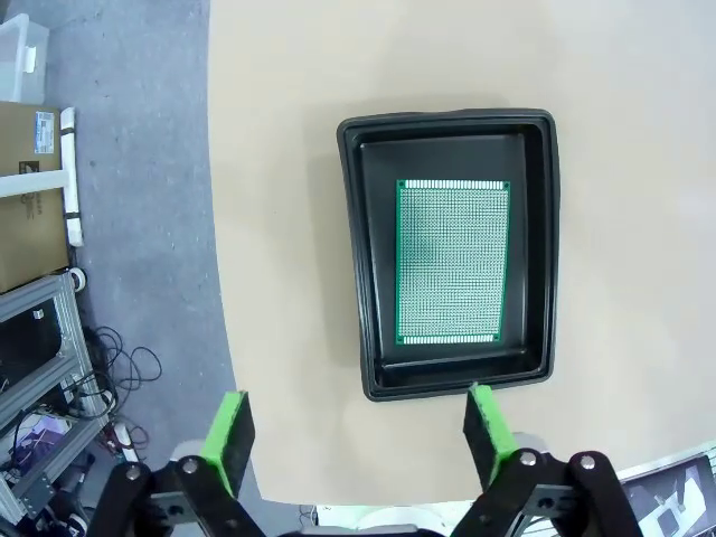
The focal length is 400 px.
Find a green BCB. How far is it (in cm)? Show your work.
Pixel: (453, 260)
Edges: (396, 262), (507, 262)
Span in the image = 507 - 396 = 111 px
Real span ≈ 8.0 cm
Depth = focal length · real span / span in the image = 400 · 8.0 / 111 = 28.8 cm
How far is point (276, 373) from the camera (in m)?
0.308
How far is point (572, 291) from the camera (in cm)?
28.1
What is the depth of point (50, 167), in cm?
104.4
